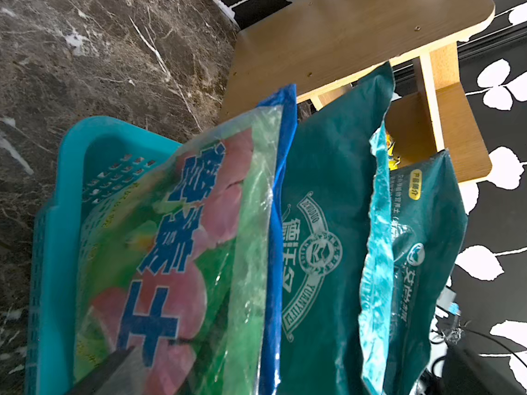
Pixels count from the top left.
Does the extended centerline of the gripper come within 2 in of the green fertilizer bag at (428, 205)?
no
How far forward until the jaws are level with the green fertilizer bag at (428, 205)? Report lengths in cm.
approx. 15.1 cm
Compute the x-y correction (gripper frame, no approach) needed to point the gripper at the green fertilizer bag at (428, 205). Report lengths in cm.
10.5 cm right, then 3.5 cm down
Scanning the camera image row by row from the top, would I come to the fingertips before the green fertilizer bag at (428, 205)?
no
